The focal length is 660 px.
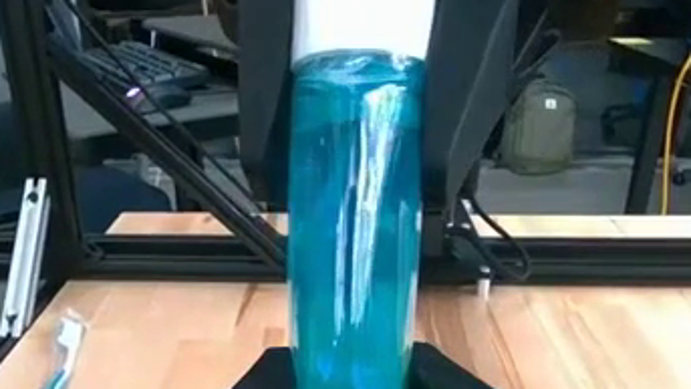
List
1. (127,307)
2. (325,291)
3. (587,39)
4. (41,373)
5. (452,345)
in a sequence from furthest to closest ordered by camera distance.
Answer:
1. (127,307)
2. (452,345)
3. (41,373)
4. (587,39)
5. (325,291)

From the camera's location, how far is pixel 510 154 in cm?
357.7

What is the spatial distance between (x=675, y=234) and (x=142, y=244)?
58.4cm

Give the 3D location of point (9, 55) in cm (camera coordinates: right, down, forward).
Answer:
(-29.5, -12.2, 56.1)

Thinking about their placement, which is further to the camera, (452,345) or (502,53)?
(452,345)

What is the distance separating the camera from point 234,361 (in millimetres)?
510

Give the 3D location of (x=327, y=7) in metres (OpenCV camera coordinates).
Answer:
(-0.003, -0.027, 0.099)

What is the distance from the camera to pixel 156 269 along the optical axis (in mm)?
640

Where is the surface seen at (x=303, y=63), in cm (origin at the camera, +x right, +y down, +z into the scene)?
(-0.7, -1.9, 9.9)

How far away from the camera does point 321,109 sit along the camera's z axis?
0.312ft

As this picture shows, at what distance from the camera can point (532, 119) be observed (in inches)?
137.21

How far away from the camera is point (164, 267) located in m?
0.64

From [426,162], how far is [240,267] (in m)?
0.57

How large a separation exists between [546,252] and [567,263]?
27 mm

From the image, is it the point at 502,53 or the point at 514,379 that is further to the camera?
the point at 514,379

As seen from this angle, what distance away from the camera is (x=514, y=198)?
10.536 feet

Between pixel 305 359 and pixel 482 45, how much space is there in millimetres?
54

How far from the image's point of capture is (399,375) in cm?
9.2

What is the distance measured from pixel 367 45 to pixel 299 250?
31 mm

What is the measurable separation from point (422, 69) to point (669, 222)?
78.3 cm

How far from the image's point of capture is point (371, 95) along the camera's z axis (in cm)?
9.5

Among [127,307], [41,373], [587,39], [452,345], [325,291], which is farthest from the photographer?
[127,307]

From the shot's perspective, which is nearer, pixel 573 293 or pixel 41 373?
pixel 41 373
